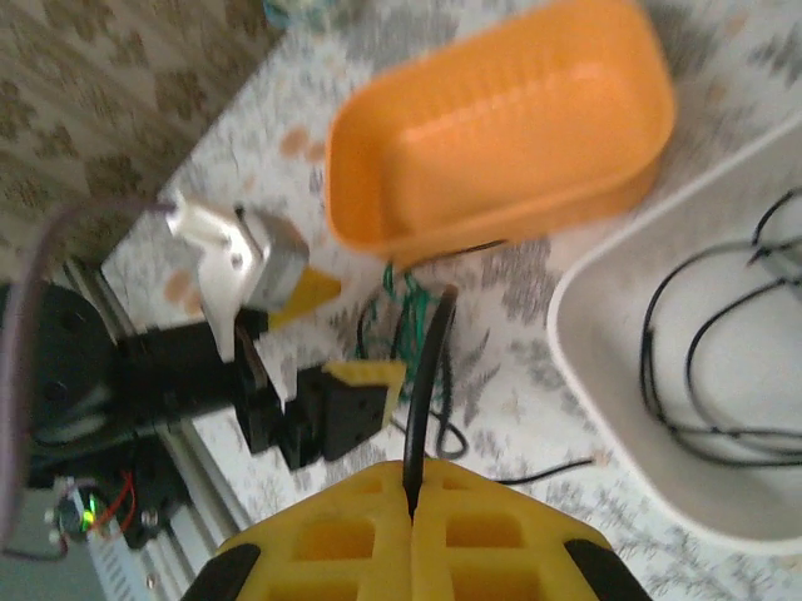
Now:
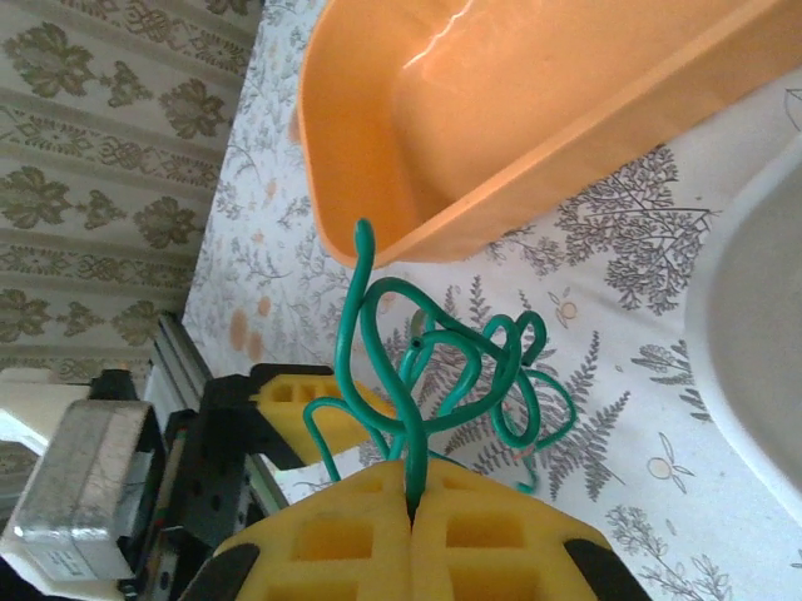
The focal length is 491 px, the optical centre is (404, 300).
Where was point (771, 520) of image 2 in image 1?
[558, 435]
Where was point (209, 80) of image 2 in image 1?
[203, 77]
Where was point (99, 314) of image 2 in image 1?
[8, 237]
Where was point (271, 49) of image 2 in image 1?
[279, 80]
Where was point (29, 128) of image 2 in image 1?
[27, 50]
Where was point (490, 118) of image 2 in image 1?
[451, 191]
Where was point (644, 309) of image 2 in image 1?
[518, 322]
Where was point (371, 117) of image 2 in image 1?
[369, 162]
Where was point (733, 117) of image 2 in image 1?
[581, 234]
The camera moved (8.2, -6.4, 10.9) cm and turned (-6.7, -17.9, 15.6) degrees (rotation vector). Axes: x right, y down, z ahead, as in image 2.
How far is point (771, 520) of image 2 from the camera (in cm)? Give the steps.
In image 1: (558, 435)
Lens distortion: small
Without the rotation = (558, 435) rotated by (6.7, 17.9, -15.6) degrees = (774, 317)
Parallax in y = 317 - 520 = -203 px
Pixels from centre = 317 - 300 = 17 px
Depth = (focal length * move down - pixels from centre * move ahead) / parallax = (491 * (-6.4) - 17 * 10.9) / (-203) = (-3142.4 - 185.3) / (-203) = -3327.7 / (-203) = 16.4 cm
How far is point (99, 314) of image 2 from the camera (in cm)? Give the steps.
In image 1: (8, 237)
Lens distortion: small
Without the rotation = (8, 237) rotated by (6.7, 17.9, -15.6) degrees = (203, 267)
Parallax in x = 203 - 99 = 104 px
Pixels from centre = 203 - 404 = -201 px
Depth = (focal length * move right - pixels from centre * move ahead) / parallax = (491 * 8.2 - (-201) * 10.9) / 104 = (4026.2 - (-2190.9)) / 104 = 6217.1 / 104 = 59.8 cm
